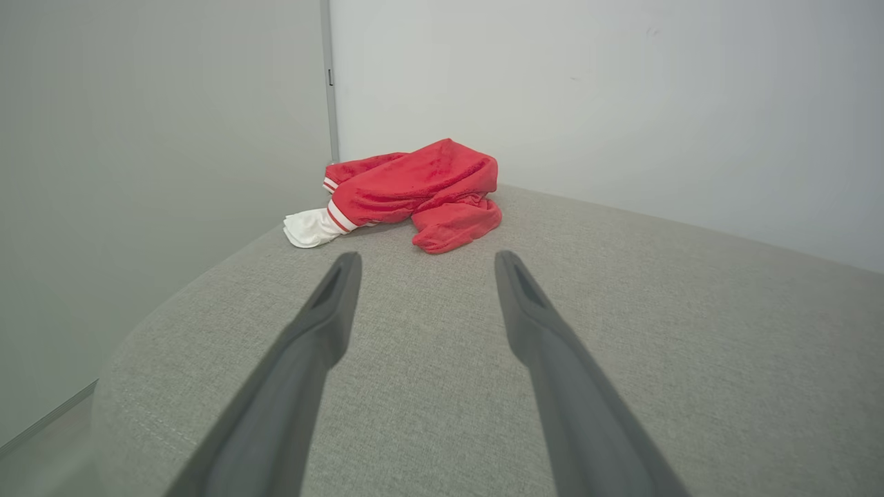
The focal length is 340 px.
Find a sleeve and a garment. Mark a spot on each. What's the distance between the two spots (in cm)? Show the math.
Sleeve: at (452, 223), depth ≈ 35.0 cm
Garment: at (431, 183), depth ≈ 39.2 cm
Gap across the image ≈ 5.3 cm
Depth gap = 39.2 - 35.0 = 4.2 cm
Total distance = √(gap across the image² + depth gap²) = √(5.3² + 4.2²) = 6.8 cm
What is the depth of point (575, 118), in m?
0.655
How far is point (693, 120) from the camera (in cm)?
58.3
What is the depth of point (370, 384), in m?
0.227
